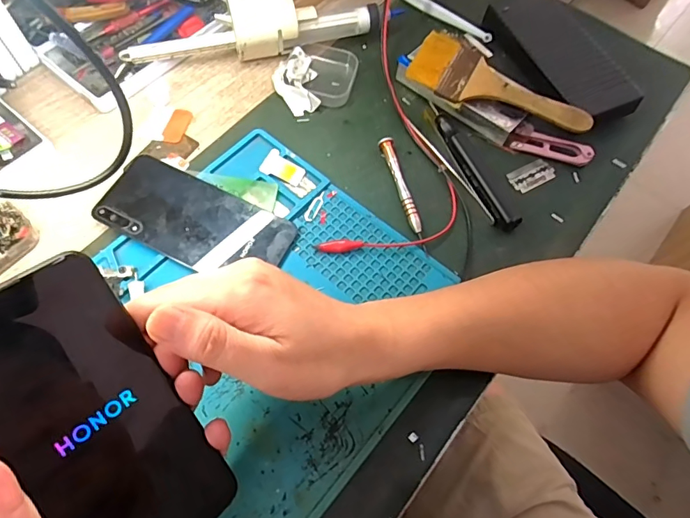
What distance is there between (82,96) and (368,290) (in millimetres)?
326

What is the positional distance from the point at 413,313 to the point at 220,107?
28.9cm

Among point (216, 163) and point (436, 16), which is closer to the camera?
point (216, 163)

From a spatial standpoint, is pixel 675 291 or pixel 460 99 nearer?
pixel 675 291

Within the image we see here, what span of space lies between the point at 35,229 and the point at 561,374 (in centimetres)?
40.8

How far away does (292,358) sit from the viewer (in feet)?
0.723

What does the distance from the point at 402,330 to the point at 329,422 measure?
0.319 feet

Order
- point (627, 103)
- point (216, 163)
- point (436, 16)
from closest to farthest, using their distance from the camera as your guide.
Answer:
1. point (216, 163)
2. point (627, 103)
3. point (436, 16)

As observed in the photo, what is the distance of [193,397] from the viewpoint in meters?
0.238

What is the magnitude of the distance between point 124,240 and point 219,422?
187 millimetres

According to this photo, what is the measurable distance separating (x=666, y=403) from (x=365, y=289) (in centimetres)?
21.1

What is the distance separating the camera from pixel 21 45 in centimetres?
41.6

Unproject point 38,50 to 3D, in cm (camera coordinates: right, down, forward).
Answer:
(-29.5, -20.0, 42.9)

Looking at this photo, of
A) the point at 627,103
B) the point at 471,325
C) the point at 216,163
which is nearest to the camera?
the point at 471,325

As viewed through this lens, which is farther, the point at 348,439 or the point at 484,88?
the point at 484,88

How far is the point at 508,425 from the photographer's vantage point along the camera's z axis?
22.19 inches

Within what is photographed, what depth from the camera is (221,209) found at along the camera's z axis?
0.374m

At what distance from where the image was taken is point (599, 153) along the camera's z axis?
42.4 centimetres

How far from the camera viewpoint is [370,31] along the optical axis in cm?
46.3

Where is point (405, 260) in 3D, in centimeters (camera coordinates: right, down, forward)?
(4.8, 0.1, 37.2)

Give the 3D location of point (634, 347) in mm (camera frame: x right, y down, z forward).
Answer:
(182, 56, 301)

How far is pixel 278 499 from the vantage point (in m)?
0.291

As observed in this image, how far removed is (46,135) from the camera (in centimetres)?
40.4
